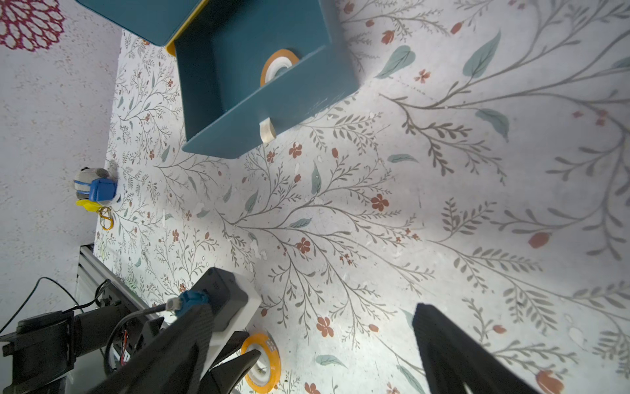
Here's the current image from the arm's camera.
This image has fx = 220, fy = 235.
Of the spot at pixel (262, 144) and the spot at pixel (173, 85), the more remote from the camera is the spot at pixel (173, 85).
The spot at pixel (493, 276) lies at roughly 15 centimetres from the camera.
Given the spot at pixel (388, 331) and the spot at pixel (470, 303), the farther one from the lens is the spot at pixel (388, 331).
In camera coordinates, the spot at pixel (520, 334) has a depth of 14 centimetres.
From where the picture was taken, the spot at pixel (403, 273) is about 18 centimetres away.
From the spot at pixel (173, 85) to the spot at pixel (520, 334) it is 53 centimetres.
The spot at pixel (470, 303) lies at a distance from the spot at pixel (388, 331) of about 7 centimetres.
